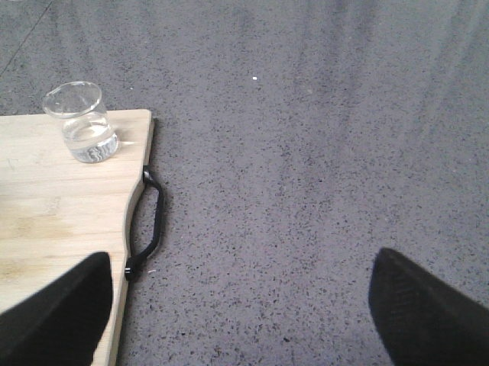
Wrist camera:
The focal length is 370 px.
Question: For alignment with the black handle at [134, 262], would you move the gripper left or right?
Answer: Left

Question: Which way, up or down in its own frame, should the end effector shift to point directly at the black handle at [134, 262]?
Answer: Down

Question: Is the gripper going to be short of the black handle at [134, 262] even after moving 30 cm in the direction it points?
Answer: No

